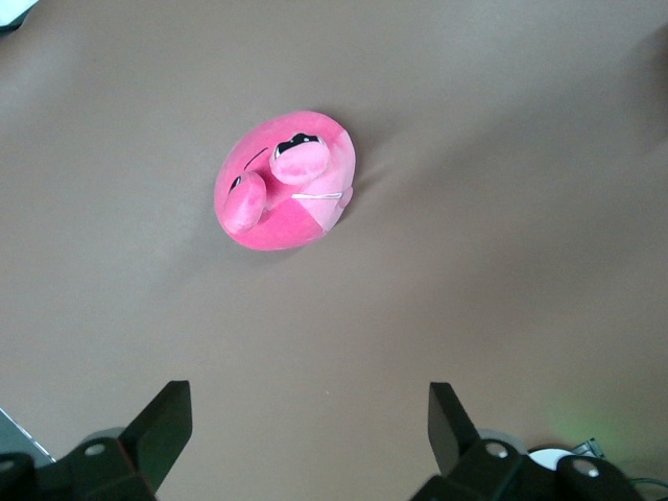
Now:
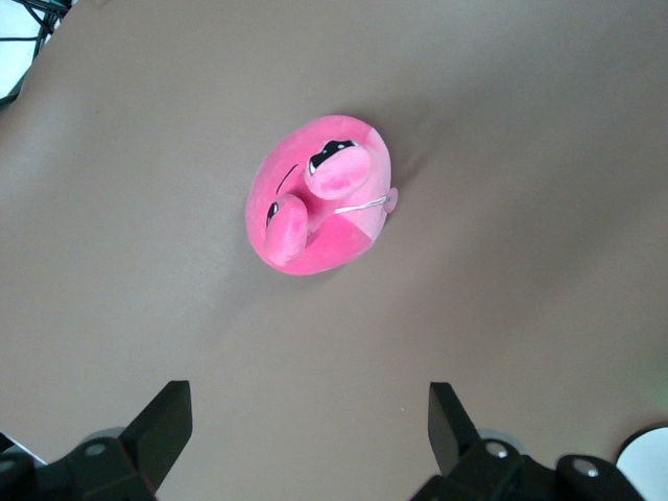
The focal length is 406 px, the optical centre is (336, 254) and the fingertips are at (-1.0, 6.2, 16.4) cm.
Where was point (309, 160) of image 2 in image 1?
[277, 145]
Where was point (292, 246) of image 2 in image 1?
[245, 217]
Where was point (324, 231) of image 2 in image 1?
[279, 211]
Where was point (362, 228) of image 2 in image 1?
[315, 216]
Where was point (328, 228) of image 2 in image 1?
[284, 209]
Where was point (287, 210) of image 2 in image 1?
[247, 185]
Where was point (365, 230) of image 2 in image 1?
[318, 219]
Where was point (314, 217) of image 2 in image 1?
[272, 197]
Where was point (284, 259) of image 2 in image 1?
[236, 227]
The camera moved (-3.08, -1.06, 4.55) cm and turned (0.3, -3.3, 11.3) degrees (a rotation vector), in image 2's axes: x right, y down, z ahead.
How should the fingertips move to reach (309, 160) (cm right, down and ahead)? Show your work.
Match in image 1: (277, 145)
Lens distortion: small
Corrected for the turn = (277, 145) rotated by (-0.3, 3.3, -11.3) degrees = (281, 159)
Disparity in x = 281 - 309 = -28 px
Pixels from centre = 281 - 336 = -55 px
Depth = (focal length * move right - pixels from centre * move ahead) / disparity = (406 * (-3.08) - (-55) * 4.55) / (-28) = (-1250.48 - (-250.25)) / (-28) = -1000.23 / (-28) = 35.7 cm
Right of the camera = (x - centre x) * depth / focal length = (309 - 336) * 35.7 / 406 = -2.4 cm
Down from the camera = (y - centre y) * depth / focal length = (160 - 254) * 35.7 / 406 = -8.3 cm
Offset = (right, down, depth) - fingertips = (-2.4, -8.3, 35.7) - (-1.0, 6.2, 16.4) = (-1.4, -14.5, 19.3) cm
Between the fingers? no
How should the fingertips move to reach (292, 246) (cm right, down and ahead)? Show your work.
Match in image 1: (245, 217)
Lens distortion: small
Corrected for the turn = (245, 217) rotated by (-0.3, 3.3, -11.3) degrees = (264, 236)
Disparity in x = 264 - 292 = -28 px
Pixels from centre = 264 - 336 = -72 px
Depth = (focal length * move right - pixels from centre * move ahead) / disparity = (406 * (-3.08) - (-72) * 4.55) / (-28) = (-1250.48 - (-327.6)) / (-28) = -922.88 / (-28) = 33.0 cm
Right of the camera = (x - centre x) * depth / focal length = (292 - 336) * 33.0 / 406 = -3.6 cm
Down from the camera = (y - centre y) * depth / focal length = (246 - 254) * 33.0 / 406 = -0.7 cm
Offset = (right, down, depth) - fingertips = (-3.6, -0.7, 33.0) - (-1.0, 6.2, 16.4) = (-2.6, -6.9, 16.6) cm
Between the fingers? no
